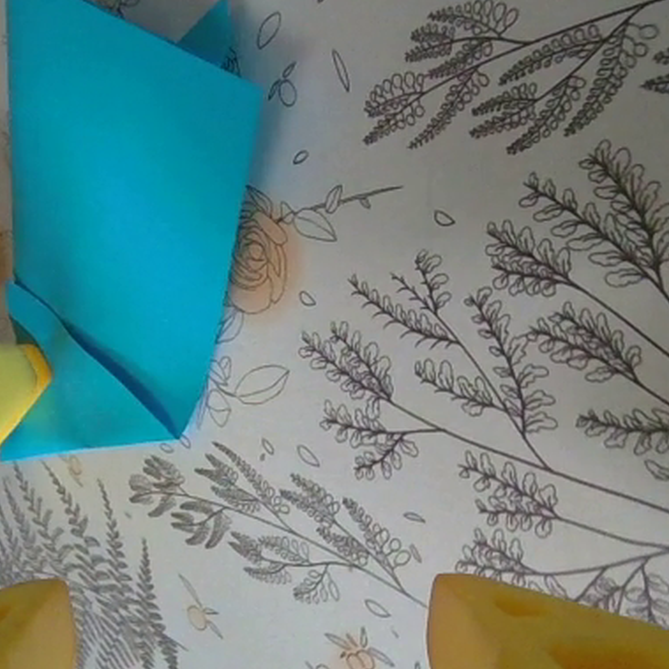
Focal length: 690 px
up or down, tool frame, gripper line to the paper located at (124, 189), how far
Report lengths in m. Format: JSON Use signs: + is down.
Answer: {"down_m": -0.034}
Determine the left-right offset of the paper from the fingertips. Report lengths in m. Format: JSON Use signs: + is right.
Answer: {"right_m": -0.030}
Going 0.3 metres along the direction the fingers point: short of the paper still? Format: JSON
Answer: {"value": false}
